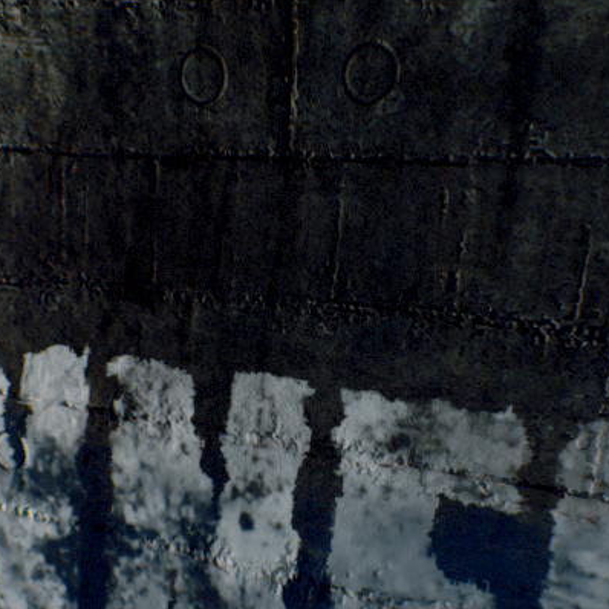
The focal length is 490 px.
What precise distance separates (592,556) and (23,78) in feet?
5.74

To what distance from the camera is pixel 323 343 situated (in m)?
1.15

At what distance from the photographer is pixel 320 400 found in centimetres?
115

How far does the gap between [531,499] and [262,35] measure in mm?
1159

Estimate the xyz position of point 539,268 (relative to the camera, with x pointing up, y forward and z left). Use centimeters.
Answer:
(7, 102, -49)

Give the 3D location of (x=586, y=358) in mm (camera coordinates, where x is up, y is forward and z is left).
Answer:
(-115, 998, -583)

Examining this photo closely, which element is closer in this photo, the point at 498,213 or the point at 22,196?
the point at 498,213

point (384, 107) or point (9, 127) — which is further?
point (9, 127)

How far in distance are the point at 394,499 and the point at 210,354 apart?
564mm

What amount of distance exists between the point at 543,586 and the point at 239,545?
0.71m

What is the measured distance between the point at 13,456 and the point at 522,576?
1.38 m

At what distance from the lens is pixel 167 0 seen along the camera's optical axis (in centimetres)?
113

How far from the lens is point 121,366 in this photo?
1.29m

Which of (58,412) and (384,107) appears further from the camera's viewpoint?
(58,412)

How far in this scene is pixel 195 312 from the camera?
4.04 ft

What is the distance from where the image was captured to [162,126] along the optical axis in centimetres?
122

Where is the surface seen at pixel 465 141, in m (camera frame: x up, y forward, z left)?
(0.33, 1.04, -0.33)

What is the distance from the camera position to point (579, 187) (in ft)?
3.25

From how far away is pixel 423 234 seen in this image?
1079 millimetres

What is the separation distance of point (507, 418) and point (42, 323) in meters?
1.22

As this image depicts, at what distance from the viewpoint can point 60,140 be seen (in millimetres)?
1305
